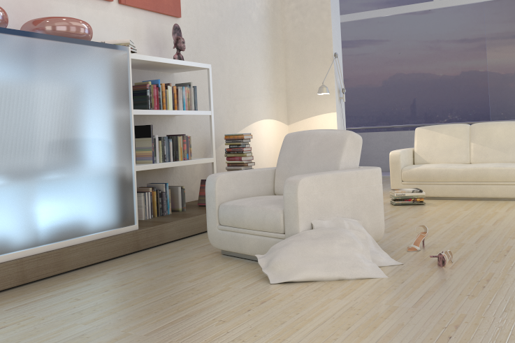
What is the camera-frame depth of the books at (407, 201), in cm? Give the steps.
Edge pixels: (390, 202), (424, 200)
Physical size parallel to the image plane: about 36.9 cm
Size in the image = sqrt((424 - 390)^2 + (202 - 200)^2) = 34 px
Focal length: about 620 px
Depth = focal length * physical size / size in the image = 620 * 36.9 / 34 = 672.9 cm
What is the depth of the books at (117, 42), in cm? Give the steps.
Edge pixels: (100, 41), (135, 47)
Physical size parallel to the image plane: about 30.7 cm
Size in the image = sqrt((135 - 100)^2 + (47 - 41)^2) = 36 px
Depth = focal length * physical size / size in the image = 620 * 30.7 / 36 = 528.7 cm
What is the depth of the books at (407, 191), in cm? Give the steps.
Edge pixels: (391, 191), (422, 190)
Physical size parallel to the image plane: about 34.5 cm
Size in the image = sqrt((422 - 391)^2 + (191 - 190)^2) = 31 px
Depth = focal length * physical size / size in the image = 620 * 34.5 / 31 = 690.0 cm
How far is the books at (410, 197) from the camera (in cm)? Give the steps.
Edge pixels: (391, 198), (425, 196)
Physical size parallel to the image plane: about 37.0 cm
Size in the image = sqrt((425 - 391)^2 + (198 - 196)^2) = 34 px
Depth = focal length * physical size / size in the image = 620 * 37.0 / 34 = 674.7 cm
